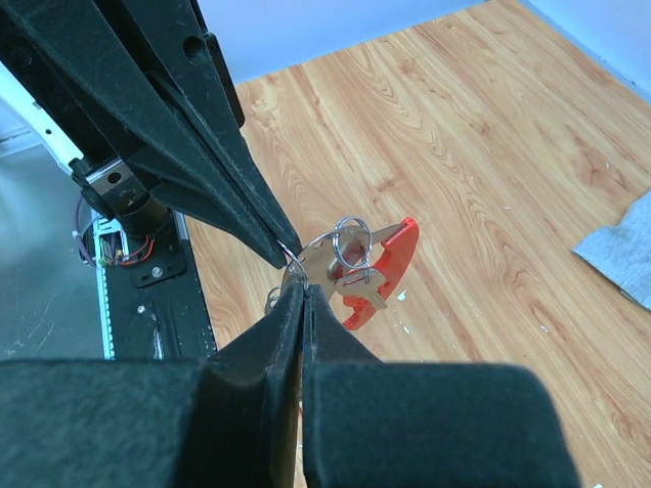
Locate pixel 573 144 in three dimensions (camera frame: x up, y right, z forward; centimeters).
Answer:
(14.3, 35.8, 57.0)

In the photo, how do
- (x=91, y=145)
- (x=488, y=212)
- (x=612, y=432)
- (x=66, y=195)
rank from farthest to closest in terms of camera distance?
(x=66, y=195) → (x=488, y=212) → (x=612, y=432) → (x=91, y=145)

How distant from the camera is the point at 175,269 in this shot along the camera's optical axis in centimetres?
51.6

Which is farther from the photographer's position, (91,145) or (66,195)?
(66,195)

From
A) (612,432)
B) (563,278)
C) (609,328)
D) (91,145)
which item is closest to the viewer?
(91,145)

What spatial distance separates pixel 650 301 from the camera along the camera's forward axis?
1.434 ft

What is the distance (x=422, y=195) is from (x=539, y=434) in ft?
1.76

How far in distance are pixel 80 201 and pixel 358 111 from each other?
0.45 m

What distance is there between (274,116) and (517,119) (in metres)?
0.38

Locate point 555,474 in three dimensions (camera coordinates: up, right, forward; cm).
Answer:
(-1.7, 1.7, 2.9)

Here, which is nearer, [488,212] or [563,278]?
[563,278]

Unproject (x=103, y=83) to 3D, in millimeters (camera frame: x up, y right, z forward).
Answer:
(50, -69, 121)

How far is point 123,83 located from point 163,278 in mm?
425

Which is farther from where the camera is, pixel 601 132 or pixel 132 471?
pixel 601 132

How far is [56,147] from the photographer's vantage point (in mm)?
405

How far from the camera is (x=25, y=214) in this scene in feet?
1.96

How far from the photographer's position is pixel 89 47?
11.7 centimetres

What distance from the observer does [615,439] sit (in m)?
0.38

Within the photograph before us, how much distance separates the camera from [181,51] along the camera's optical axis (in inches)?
5.17

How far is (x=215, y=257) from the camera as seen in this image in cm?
52.9

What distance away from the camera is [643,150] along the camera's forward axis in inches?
21.79

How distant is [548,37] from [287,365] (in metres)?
0.83

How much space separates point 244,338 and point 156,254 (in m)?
0.48
